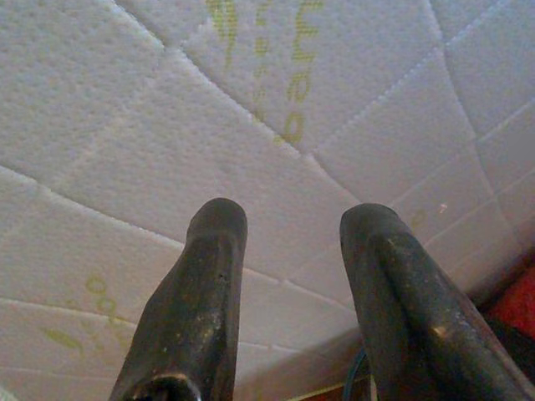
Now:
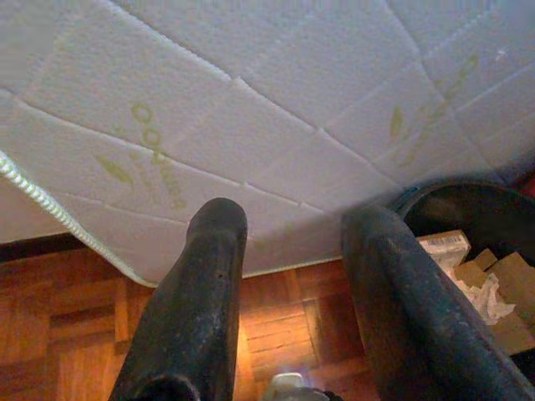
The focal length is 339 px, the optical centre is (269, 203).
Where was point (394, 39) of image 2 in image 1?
[347, 205]
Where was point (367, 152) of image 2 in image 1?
[334, 294]
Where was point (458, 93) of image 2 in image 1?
hidden
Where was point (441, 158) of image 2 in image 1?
hidden
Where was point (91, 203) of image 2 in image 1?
[31, 373]
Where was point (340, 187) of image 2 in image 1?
[311, 327]
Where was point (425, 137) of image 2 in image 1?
hidden
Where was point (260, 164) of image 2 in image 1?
hidden
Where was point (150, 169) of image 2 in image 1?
[103, 333]
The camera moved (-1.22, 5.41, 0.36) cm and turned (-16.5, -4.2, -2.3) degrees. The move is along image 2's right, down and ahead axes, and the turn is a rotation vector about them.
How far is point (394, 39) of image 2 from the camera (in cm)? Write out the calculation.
In image 1: (347, 205)
Lens distortion: small
Without the rotation = (347, 205) rotated by (16.5, 4.2, 2.3) degrees = (379, 108)
Disparity in y = 108 - 39 = 69 px
Pixels from centre = 108 - 203 = -95 px
Depth = (focal length * move down - pixels from centre * move ahead) / disparity = (339 * 5.41 - (-95) * 0.36) / 69 = (1833.99 - (-34.2)) / 69 = 1868.19 / 69 = 27.1 cm
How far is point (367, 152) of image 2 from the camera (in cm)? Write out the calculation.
In image 1: (334, 294)
Lens distortion: small
Without the rotation = (334, 294) rotated by (16.5, 4.2, 2.3) degrees = (356, 198)
Disparity in y = 198 - 152 = 46 px
Pixels from centre = 198 - 203 = -5 px
Depth = (focal length * move down - pixels from centre * move ahead) / disparity = (339 * 5.41 - (-5) * 0.36) / 46 = (1833.99 - (-1.8)) / 46 = 1835.79 / 46 = 39.9 cm
